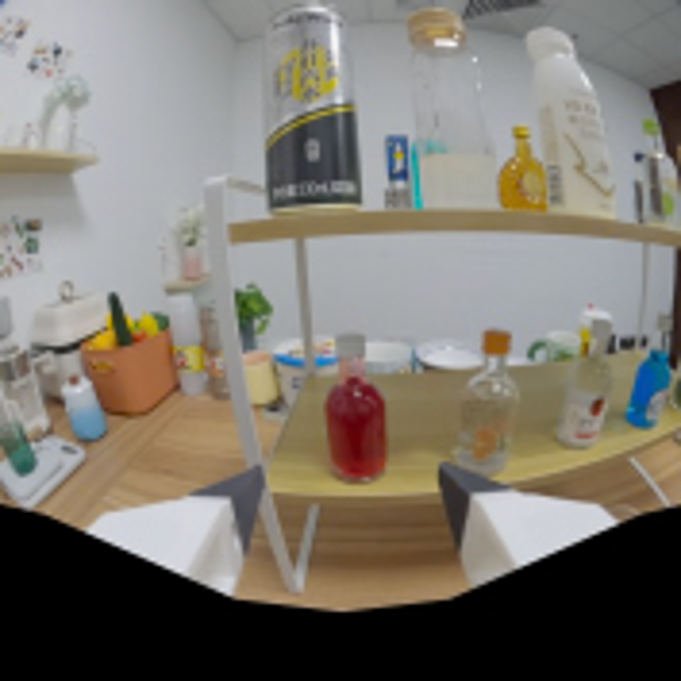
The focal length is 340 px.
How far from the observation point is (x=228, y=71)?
1.549m

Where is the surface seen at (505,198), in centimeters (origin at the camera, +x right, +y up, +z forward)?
(15.1, 12.6, 25.9)

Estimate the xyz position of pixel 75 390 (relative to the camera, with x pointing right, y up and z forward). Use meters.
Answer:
(-0.475, -0.104, 0.457)

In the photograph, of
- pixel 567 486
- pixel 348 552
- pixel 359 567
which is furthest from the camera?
pixel 567 486

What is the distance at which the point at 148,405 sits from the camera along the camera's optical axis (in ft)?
1.975

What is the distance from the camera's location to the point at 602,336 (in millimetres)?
184

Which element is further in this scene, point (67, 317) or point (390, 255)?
point (390, 255)

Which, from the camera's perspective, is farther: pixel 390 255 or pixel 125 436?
pixel 390 255

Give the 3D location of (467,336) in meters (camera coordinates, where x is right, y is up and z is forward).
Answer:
(0.802, 0.013, 2.027)

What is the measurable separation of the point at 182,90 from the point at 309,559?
1.797m

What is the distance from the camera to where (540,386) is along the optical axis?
0.310 meters

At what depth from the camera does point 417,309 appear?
78.81 inches

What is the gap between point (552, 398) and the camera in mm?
284

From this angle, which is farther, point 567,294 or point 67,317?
point 567,294

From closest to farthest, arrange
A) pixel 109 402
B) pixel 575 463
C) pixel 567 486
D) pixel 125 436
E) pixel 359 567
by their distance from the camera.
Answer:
pixel 575 463, pixel 359 567, pixel 567 486, pixel 125 436, pixel 109 402

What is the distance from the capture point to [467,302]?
1961mm

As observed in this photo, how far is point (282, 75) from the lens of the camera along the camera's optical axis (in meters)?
0.138

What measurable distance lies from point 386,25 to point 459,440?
97.39 inches

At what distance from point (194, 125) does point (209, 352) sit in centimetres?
136.9

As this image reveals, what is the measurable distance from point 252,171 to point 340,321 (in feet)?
3.589

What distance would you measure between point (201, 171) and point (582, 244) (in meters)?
2.398

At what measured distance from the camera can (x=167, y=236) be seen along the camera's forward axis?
1.250 meters

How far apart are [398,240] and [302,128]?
1841 millimetres
